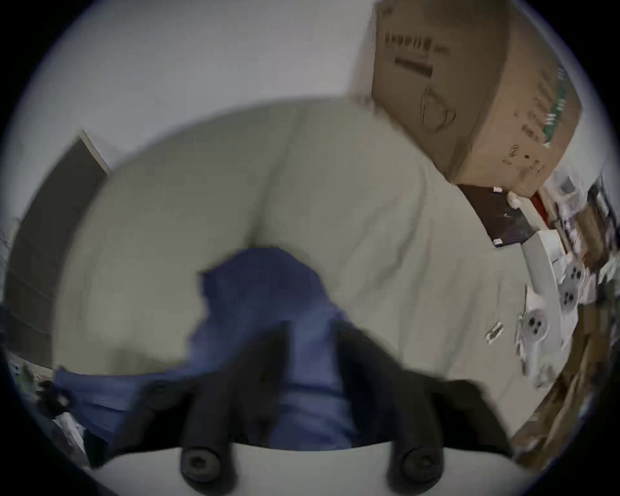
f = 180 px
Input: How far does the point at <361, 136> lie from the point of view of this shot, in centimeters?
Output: Roughly 34.4 centimeters.
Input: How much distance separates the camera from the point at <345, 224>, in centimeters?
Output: Around 24.3 centimeters.
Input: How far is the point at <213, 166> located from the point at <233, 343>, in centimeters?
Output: 31.1 centimeters or so.
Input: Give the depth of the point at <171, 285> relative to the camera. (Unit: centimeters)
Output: The camera is 20.3 centimeters from the point at <171, 285>.
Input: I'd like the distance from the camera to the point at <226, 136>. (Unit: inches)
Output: Roughly 13.9 inches from the viewpoint.
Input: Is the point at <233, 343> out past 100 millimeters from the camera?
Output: yes
